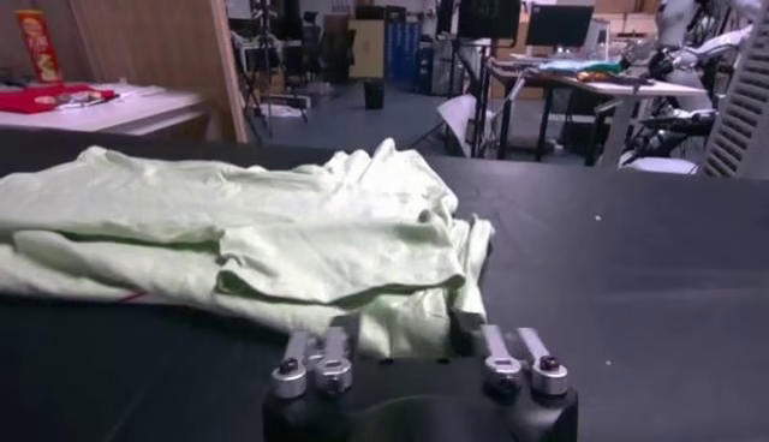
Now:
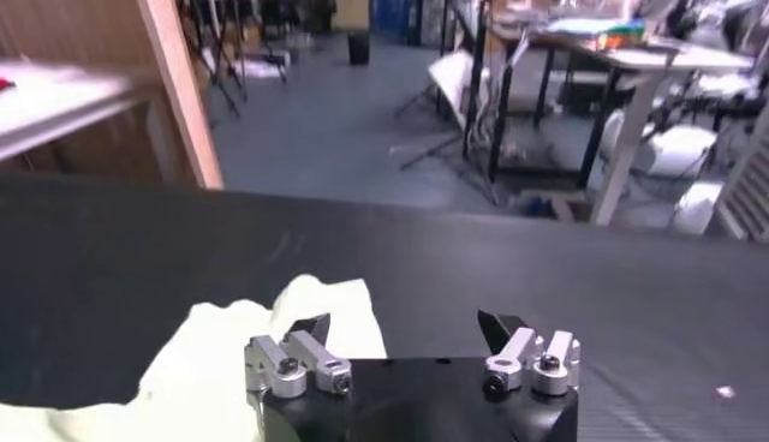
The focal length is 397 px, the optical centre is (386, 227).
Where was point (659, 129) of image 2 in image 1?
[640, 154]
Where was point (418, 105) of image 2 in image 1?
[428, 141]
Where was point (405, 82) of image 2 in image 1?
[416, 122]
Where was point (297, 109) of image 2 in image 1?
[317, 144]
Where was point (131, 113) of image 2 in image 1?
[194, 129]
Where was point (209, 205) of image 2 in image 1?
[283, 151]
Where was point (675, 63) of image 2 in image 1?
[641, 88]
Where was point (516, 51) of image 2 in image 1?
[514, 86]
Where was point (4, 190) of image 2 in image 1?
[143, 144]
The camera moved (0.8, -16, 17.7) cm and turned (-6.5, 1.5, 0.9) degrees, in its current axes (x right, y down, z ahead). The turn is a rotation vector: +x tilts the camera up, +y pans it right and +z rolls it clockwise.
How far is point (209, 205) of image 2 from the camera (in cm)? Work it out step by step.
Same point in image 1: (283, 151)
Lens distortion: small
Corrected for the turn = (283, 151) rotated by (6.5, -1.5, -0.9) degrees = (267, 104)
Parallax in y = 104 − 205 = -101 px
Pixels from centre = 104 − 227 = -123 px
Depth = (focal length × move down − pixels from centre × move ahead) ÷ parallax = (397 × (-16) − (-123) × 17.7) ÷ (-101) = (-6352 − (-2177.1)) ÷ (-101) = -4174.9 ÷ (-101) = 41.3 cm
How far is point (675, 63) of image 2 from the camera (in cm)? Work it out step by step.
Same point in image 1: (641, 88)
Lens distortion: small
Corrected for the turn = (641, 88) rotated by (6.5, -1.5, -0.9) degrees = (636, 34)
Parallax in x = 636 − 675 = -39 px
Pixels from centre = 636 − 386 = 250 px
Depth = (focal length × move right − pixels from centre × move ahead) ÷ parallax = (397 × 0.8 − 250 × 17.7) ÷ (-39) = (317.6 − 4425) ÷ (-39) = -4107.4 ÷ (-39) = 105.3 cm
